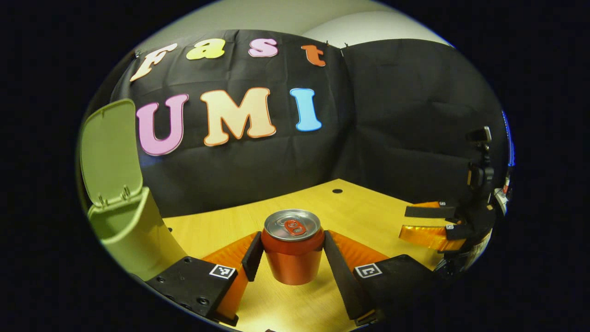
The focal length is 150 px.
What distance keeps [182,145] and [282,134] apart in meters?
0.483

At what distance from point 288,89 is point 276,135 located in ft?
0.984

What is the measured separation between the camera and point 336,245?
0.333ft

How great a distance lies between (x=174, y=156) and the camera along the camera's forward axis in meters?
0.477

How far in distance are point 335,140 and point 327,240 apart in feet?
2.607

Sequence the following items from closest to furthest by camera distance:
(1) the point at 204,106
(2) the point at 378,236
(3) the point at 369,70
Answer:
1. (2) the point at 378,236
2. (1) the point at 204,106
3. (3) the point at 369,70

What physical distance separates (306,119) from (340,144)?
282 millimetres

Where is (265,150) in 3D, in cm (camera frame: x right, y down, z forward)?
(-13.8, -9.2, 67.7)

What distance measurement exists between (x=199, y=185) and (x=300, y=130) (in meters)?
0.587

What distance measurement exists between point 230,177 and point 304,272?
23.50 inches

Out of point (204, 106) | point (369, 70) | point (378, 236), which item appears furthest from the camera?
point (369, 70)

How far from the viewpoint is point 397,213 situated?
0.423 meters

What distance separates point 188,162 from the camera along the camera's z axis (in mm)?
515

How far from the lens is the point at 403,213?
0.413 m

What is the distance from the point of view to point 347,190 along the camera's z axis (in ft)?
2.372

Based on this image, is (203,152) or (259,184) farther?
(259,184)

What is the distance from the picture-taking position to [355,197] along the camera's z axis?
0.617 meters

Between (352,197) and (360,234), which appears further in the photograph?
(352,197)

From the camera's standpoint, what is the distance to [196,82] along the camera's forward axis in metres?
0.447

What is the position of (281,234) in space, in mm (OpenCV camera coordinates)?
(-10, 61, 106)

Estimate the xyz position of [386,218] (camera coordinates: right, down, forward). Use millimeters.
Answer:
(317, 201, 403)

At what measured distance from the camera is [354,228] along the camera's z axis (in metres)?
0.388

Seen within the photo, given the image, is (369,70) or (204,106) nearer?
(204,106)
